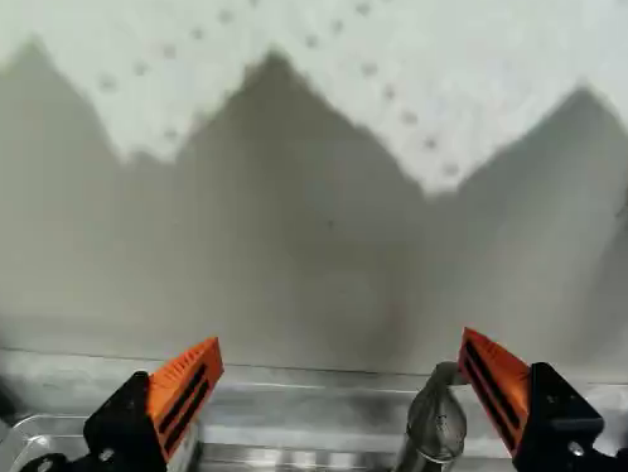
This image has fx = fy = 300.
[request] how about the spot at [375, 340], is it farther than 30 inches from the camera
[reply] no
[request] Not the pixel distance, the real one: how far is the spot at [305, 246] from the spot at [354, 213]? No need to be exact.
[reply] 2 inches
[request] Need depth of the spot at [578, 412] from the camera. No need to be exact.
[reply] 4 inches
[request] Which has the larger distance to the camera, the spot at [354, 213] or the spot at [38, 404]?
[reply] the spot at [38, 404]
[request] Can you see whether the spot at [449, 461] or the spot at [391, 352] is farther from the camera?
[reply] the spot at [391, 352]
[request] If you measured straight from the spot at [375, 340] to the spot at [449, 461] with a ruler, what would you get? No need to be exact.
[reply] 5 inches
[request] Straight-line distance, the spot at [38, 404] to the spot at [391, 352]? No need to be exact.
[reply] 18 inches
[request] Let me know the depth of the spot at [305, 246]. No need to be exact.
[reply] 11 inches
